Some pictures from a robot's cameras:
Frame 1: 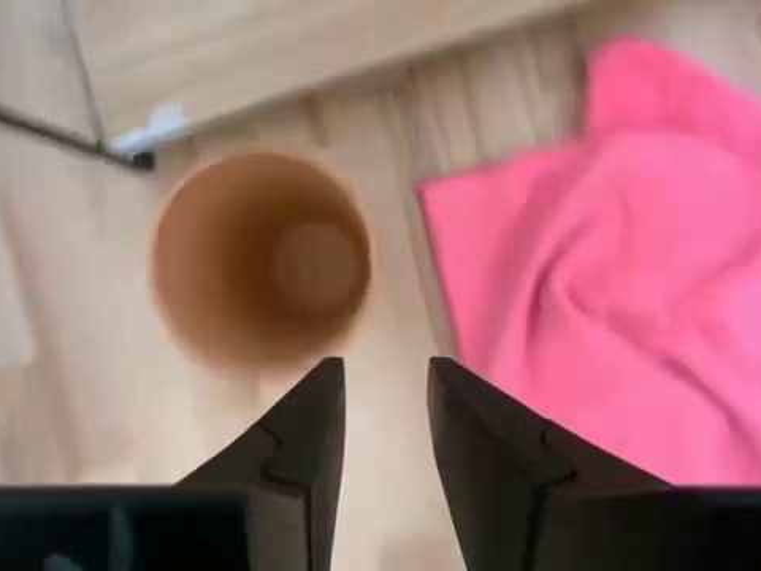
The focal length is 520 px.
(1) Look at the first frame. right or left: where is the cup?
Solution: left
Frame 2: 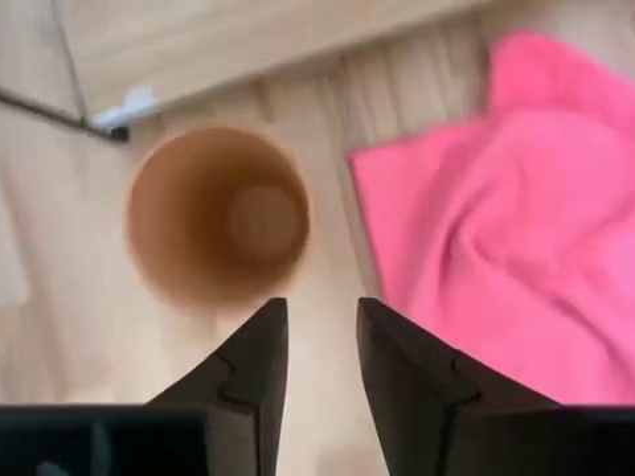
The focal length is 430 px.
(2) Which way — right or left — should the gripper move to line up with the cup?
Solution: left
